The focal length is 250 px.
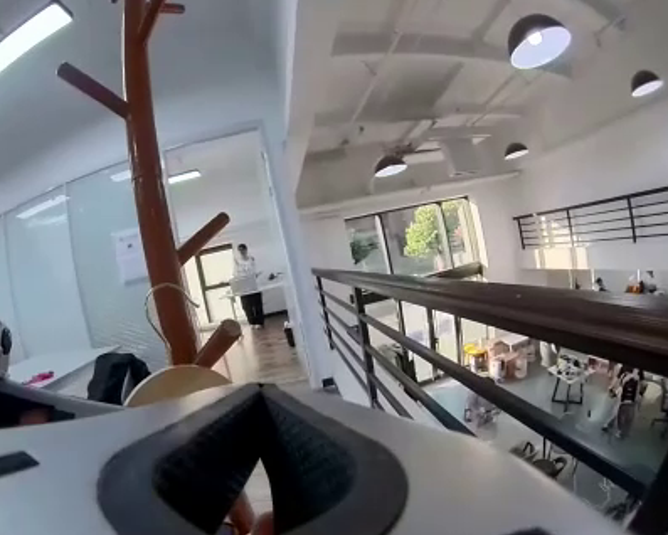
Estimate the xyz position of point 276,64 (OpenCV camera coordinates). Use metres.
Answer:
(-0.417, -1.845, 1.899)

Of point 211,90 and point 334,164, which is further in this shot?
point 334,164

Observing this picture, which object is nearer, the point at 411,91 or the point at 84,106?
the point at 84,106

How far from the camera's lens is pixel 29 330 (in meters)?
1.446

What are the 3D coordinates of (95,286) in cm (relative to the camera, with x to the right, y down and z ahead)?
(-216.8, 20.3, 168.1)

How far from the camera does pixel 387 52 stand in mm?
2635

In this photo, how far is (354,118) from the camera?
4.124 meters

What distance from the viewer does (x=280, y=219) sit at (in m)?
2.070

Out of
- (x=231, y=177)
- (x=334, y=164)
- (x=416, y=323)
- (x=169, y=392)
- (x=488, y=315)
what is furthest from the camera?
(x=416, y=323)

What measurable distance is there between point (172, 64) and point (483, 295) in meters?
2.988

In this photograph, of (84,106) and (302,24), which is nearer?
(302,24)

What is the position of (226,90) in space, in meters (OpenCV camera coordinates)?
(-0.918, -1.682, 1.926)

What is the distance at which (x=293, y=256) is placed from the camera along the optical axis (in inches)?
82.47

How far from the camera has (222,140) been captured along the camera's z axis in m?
2.012

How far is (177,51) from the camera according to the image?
1.716 m

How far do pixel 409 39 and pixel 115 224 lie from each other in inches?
160.62

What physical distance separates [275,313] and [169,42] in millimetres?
4785

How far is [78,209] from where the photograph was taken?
1599 millimetres

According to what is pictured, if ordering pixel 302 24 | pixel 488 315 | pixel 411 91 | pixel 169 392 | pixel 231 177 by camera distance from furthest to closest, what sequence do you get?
1. pixel 231 177
2. pixel 411 91
3. pixel 302 24
4. pixel 488 315
5. pixel 169 392

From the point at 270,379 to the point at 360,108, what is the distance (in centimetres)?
407.9

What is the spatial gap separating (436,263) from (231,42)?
6.013 meters

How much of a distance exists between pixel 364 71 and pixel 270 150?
7.059 ft

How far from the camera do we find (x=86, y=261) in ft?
5.408
